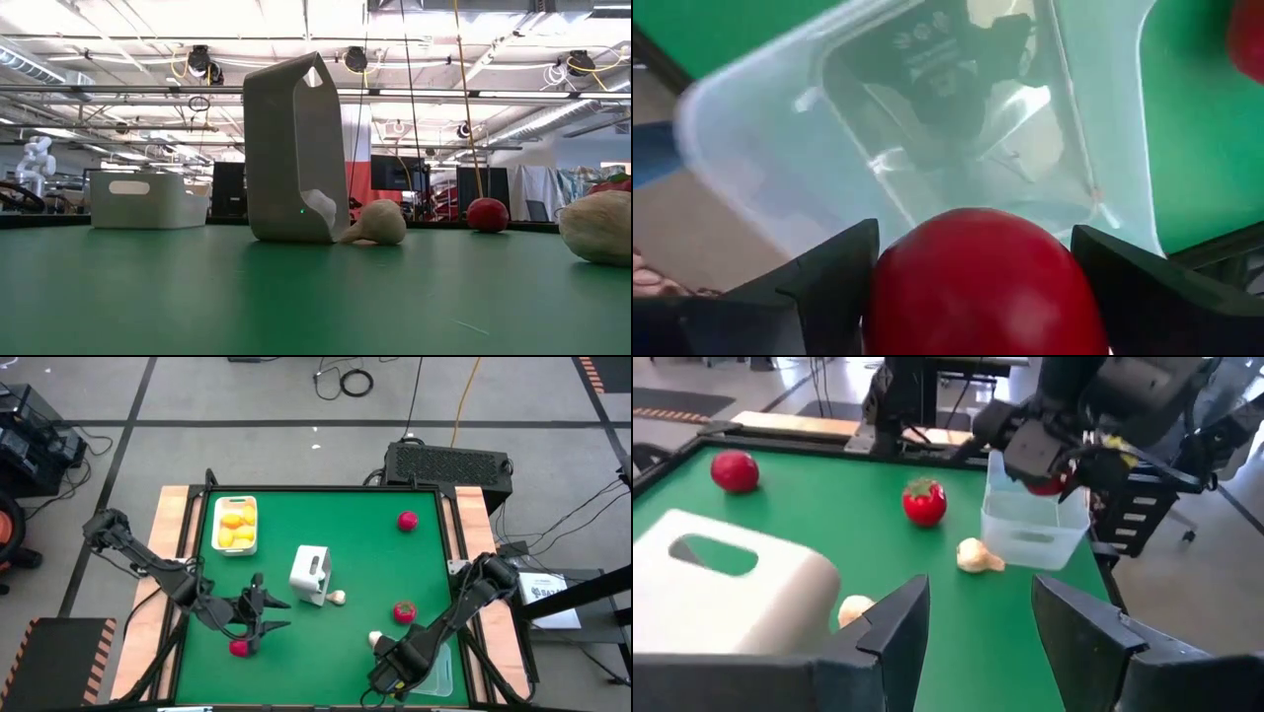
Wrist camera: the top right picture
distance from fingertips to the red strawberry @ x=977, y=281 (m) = 0.041
